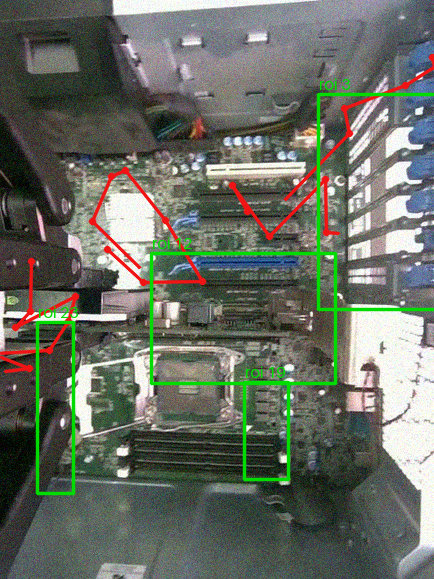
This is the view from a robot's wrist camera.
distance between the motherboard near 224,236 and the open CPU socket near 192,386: 14 centimeters
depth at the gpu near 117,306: 14 centimeters
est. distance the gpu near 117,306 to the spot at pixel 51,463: 6 centimeters
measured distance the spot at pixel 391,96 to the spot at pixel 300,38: 7 centimeters
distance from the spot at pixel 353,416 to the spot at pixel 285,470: 8 centimeters
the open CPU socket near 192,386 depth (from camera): 33 centimeters
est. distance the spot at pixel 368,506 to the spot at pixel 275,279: 19 centimeters
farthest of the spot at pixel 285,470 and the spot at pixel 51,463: the spot at pixel 285,470
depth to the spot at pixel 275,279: 32 centimeters
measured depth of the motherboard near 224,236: 33 centimeters
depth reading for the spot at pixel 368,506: 25 centimeters
